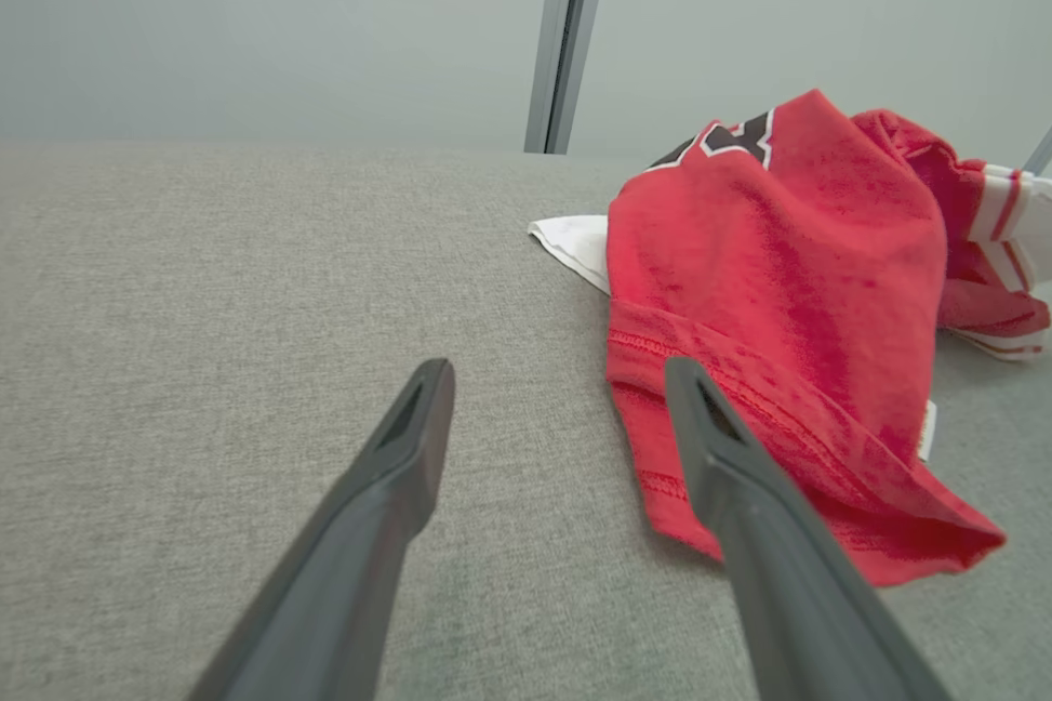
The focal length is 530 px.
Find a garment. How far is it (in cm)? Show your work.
Location: (775, 239)
Endpoints: (607, 369), (935, 327)
Apparent size = sqrt((935 - 607)^2 + (369 - 327)^2) = 331 px
Actual size: about 10.9 cm
Depth = focal length * actual size / apparent size = 530 * 10.9 / 331 = 17.5 cm
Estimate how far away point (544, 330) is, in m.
0.233
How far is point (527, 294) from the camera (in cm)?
25.0
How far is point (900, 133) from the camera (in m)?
0.210
